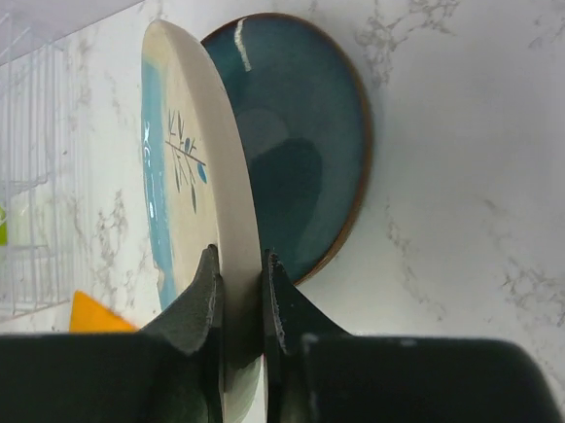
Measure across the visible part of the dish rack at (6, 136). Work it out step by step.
Physical size ≈ 47.4 cm
Edge pixels: (9, 3), (9, 319)
Size in the image = 319 - 3 = 316 px
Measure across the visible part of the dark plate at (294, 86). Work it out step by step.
Physical size ≈ 18.0 cm
Edge pixels: (268, 13), (336, 251)
Size in the image = √((336 - 268)² + (251 - 13)²) = 248 px
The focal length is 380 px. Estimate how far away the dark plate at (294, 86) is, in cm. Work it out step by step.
Distance from the camera = focal length · physical size / size in the image = 380 · 18.0 / 248 = 27.6 cm
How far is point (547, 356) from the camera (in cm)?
19.7
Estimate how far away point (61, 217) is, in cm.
53.3
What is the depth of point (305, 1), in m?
0.299
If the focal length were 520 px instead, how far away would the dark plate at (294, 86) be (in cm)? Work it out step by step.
Distance from the camera = focal length · physical size / size in the image = 520 · 18.0 / 248 = 37.7 cm
